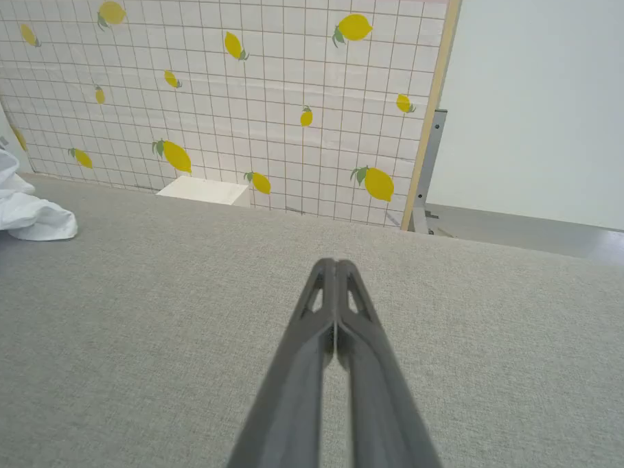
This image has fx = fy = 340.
Need depth of pixel (255, 346) from the camera. Use metres. about 0.255 m
Which one is more in the foreground, pixel (361, 140) or pixel (474, 223)? pixel (361, 140)
Find the distance between pixel (537, 134) and the camera. Use metres. about 0.876 m
How far off is pixel (570, 427) from whoever took this picture, in metres? about 0.212 m
Estimate the distance from the camera to pixel (318, 235). Use metres. about 0.396 m
